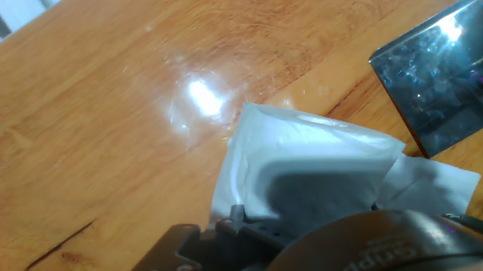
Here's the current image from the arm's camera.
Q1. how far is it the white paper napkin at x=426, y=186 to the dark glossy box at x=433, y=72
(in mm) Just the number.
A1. 94

